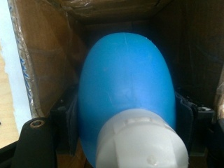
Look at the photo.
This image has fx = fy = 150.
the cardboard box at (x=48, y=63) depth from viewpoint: 9.3 centimeters
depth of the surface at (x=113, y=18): 19.0 centimeters
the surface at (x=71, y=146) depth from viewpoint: 7.6 centimeters
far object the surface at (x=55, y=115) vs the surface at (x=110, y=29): the surface at (x=110, y=29)
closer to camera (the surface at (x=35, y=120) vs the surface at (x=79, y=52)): the surface at (x=35, y=120)
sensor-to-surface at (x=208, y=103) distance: 7.2 centimeters
